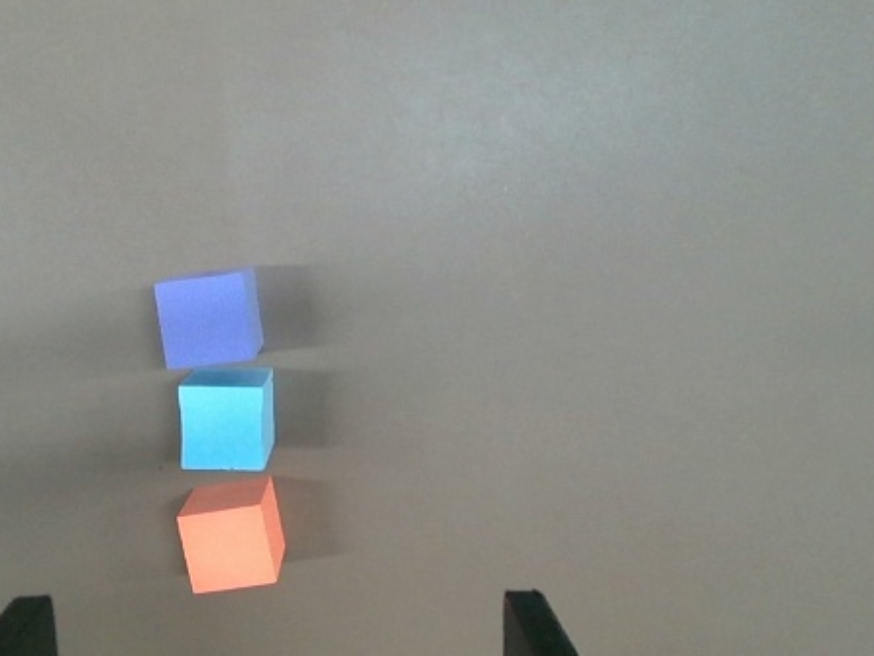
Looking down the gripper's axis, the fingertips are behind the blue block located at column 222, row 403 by 35.1 cm.
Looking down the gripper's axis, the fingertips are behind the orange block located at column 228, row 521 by 36.6 cm.
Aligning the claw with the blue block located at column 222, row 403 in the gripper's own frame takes 5.9 cm left and 3.1 cm down.
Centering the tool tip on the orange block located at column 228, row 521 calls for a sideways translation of 5.8 cm left.
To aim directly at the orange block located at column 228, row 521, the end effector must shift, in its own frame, down.
